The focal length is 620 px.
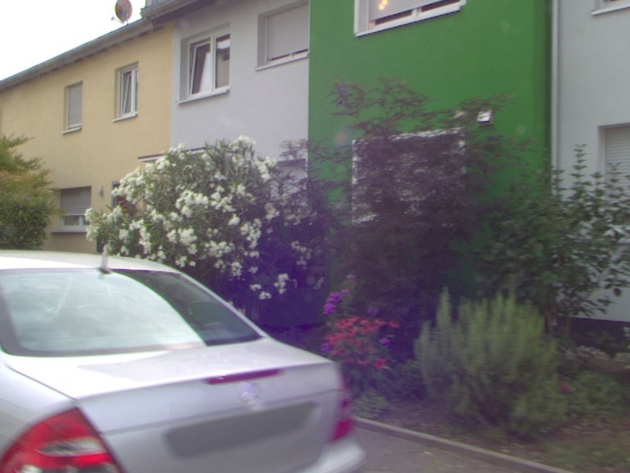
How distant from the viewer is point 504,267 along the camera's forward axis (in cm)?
605

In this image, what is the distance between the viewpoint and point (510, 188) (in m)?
7.57

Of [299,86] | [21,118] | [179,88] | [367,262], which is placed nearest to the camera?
[367,262]

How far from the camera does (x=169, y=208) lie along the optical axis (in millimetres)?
7258

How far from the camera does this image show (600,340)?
7.34 metres

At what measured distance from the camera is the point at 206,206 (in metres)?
6.34

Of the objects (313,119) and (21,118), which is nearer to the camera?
(313,119)

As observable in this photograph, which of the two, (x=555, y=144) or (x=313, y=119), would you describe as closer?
(x=555, y=144)

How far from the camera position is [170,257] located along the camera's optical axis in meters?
6.39

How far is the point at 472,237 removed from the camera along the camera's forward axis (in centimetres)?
660

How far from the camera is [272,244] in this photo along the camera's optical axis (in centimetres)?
813

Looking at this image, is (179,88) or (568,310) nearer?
(568,310)

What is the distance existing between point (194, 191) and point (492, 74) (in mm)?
3988

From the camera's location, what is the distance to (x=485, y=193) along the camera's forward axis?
21.7ft

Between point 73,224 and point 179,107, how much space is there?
621cm

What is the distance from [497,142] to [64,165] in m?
13.2

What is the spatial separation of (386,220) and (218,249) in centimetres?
183

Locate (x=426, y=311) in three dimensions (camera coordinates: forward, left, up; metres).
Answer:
(6.38, -1.13, -0.74)

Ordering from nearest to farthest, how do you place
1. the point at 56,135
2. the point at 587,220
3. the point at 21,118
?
the point at 587,220 → the point at 56,135 → the point at 21,118

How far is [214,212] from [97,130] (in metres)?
9.57

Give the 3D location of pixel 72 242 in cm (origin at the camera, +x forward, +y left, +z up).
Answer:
(1589, 636, -14)

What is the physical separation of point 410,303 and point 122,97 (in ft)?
35.3

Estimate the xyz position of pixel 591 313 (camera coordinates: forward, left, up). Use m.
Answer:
(7.29, -3.19, -0.85)
